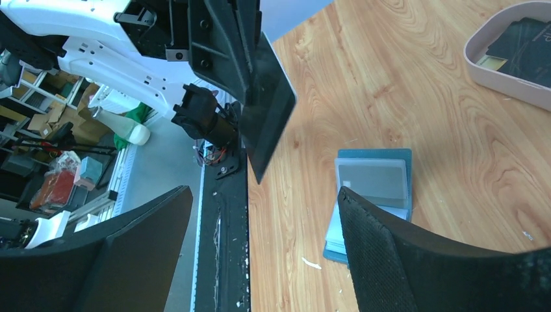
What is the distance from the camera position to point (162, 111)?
514 mm

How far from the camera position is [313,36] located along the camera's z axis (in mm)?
630

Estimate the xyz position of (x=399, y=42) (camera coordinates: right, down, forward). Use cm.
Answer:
(21.8, -19.2, 47.7)

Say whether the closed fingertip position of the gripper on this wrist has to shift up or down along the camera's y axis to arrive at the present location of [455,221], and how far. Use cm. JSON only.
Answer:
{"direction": "down", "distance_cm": 5.6}

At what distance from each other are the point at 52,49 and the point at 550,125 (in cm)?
66.2

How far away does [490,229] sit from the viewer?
29.2cm

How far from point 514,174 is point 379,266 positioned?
12.30 inches

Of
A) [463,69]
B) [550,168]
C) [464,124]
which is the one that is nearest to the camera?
[550,168]

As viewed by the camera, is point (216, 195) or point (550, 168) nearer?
point (550, 168)

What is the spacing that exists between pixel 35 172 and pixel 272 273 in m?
4.553

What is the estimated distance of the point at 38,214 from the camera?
3215 mm

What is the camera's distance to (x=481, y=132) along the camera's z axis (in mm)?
339

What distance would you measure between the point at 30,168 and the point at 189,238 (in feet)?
15.060

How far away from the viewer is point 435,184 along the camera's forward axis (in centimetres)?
34.4

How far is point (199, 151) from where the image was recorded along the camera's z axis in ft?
2.234

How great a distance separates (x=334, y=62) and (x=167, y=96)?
325 millimetres

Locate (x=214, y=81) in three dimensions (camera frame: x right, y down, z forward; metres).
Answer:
(-0.044, -0.055, 0.212)

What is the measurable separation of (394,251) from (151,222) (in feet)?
0.270

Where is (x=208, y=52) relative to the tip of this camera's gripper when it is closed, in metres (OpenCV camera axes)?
(-0.046, -0.101, 0.076)

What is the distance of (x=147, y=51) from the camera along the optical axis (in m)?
0.343

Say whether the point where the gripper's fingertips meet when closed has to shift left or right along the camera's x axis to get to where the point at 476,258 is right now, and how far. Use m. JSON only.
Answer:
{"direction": "right", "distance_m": 0.040}

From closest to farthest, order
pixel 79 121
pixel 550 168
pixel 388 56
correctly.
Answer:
pixel 550 168
pixel 388 56
pixel 79 121

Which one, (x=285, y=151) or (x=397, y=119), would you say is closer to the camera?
(x=397, y=119)

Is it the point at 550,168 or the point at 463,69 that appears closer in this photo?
the point at 550,168

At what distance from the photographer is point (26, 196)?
3.331 metres

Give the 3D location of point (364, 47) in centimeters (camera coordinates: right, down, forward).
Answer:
(17.2, -19.9, 51.9)

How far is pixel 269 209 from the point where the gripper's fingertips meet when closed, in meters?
0.340
